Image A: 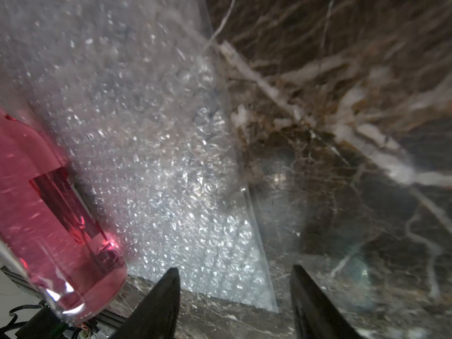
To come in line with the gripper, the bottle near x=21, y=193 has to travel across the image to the right.
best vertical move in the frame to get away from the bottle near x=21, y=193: down
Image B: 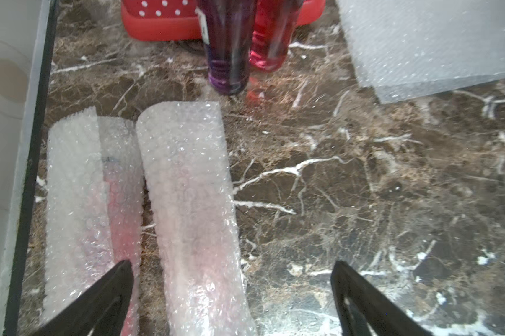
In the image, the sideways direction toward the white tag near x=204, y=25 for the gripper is left.
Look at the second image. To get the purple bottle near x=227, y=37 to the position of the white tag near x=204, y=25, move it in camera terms 0.8 in left, 0.2 in up and 0.3 in back.
